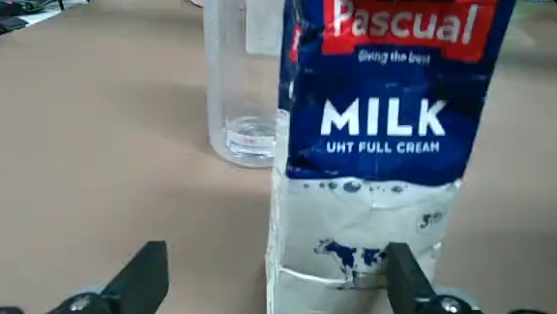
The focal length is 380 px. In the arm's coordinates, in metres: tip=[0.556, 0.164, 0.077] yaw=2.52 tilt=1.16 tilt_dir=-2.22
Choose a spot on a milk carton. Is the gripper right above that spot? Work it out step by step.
Milk carton: at (380, 121)
Going straight down, the gripper lands at: (279, 247)
Gap right in the image ≈ 0.030 m
Gap up in the image ≈ -0.003 m
Image right, in the arm's axes = (cos(yaw), sin(yaw)) = (cos(2.52), sin(2.52)) = (-0.813, 0.582)
Image up, in the arm's axes = (-sin(yaw), cos(yaw)) = (-0.582, -0.813)
Move = gap right × image right + gap up × image up = 0.030 × (-0.813, 0.582) + (-0.003) × (-0.582, -0.813) = (-0.023, 0.020) m
Target = tip + move = (0.556, 0.164) + (-0.023, 0.020) = (0.533, 0.184) m
Length of the move = √((-0.023)² + 0.020²) = 0.030 m
Lined up (within 0.02 m)? 0.030 ≥ 0.02, so no
